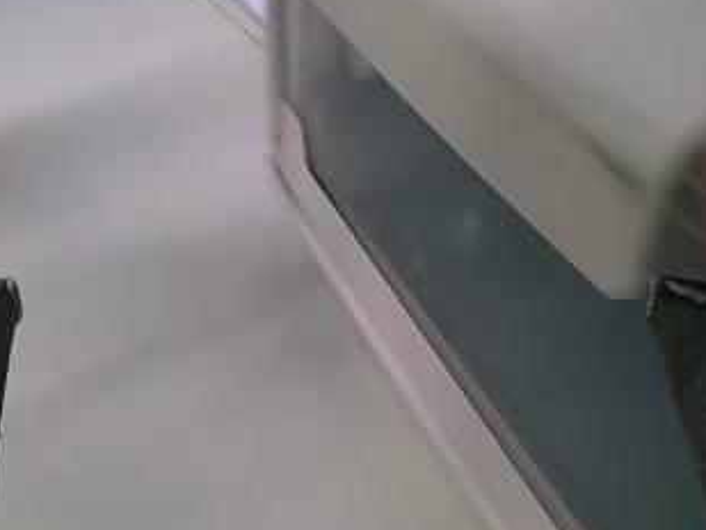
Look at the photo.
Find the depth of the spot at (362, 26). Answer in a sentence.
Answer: The depth of the spot at (362, 26) is 14.0 cm.
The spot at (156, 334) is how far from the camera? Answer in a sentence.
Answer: The spot at (156, 334) sits 27.9 cm from the camera.
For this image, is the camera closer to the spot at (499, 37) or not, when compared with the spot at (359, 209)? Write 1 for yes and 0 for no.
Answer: 1
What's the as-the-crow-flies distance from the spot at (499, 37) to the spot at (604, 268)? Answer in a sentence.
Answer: The real-world distance between the spot at (499, 37) and the spot at (604, 268) is approximately 2.9 cm.
